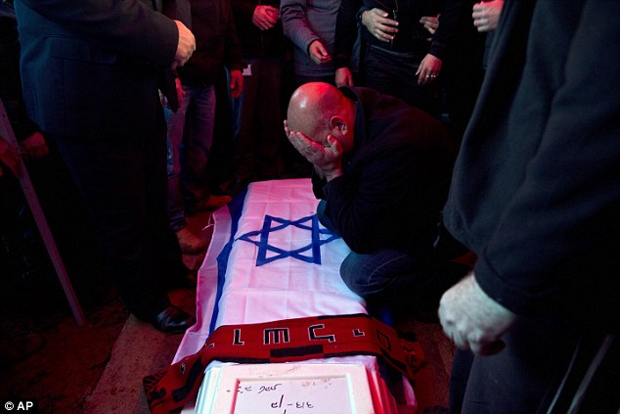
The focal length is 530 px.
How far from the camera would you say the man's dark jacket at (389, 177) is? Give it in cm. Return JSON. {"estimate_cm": 205.5}
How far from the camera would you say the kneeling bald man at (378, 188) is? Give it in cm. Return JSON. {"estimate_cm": 207.2}
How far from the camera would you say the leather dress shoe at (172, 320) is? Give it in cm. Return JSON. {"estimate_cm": 242.6}
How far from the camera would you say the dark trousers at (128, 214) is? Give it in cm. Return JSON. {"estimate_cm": 217.1}
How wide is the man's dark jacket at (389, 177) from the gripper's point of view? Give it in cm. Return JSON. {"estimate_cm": 54.1}
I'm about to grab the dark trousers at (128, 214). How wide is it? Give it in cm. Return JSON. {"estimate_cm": 41.1}
